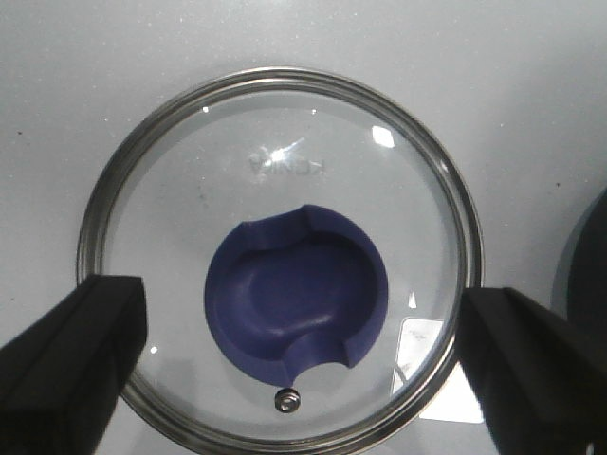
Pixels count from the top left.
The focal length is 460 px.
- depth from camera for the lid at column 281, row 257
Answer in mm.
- 160 millimeters.
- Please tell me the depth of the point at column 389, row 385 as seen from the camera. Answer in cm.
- 21.9 centimeters.
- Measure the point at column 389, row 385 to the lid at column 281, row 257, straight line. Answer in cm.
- 10.0 centimeters.
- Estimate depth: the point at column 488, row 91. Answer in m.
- 0.220 meters.
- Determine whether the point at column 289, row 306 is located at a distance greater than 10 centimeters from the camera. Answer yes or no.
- Yes.
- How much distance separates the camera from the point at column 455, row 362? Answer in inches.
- 8.5 inches.
